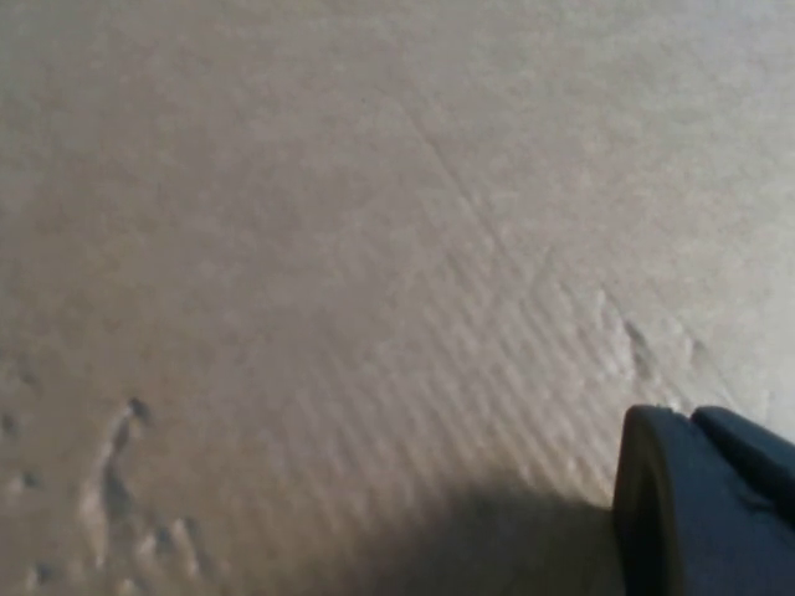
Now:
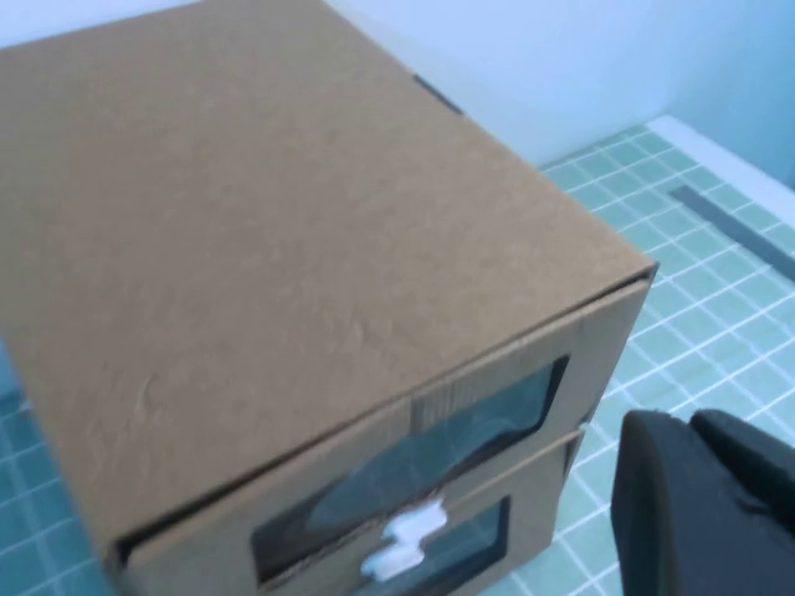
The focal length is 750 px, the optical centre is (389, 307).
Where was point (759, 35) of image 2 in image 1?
out of view
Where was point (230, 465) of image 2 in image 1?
out of view
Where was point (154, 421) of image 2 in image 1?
[153, 550]
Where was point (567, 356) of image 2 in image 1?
out of view
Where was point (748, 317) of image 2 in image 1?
out of view
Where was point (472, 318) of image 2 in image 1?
out of view
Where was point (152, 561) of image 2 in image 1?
out of view
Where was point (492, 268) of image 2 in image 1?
out of view
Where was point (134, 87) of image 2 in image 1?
out of view
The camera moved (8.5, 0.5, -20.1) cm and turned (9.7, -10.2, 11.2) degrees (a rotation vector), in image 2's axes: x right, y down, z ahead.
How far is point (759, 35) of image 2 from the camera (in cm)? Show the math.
In image 1: out of view, so can't triangulate
Depth by eye ≈ 95.2 cm
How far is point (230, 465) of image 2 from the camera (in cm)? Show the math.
In image 1: out of view, so can't triangulate
Depth by eye ≈ 27.9 cm
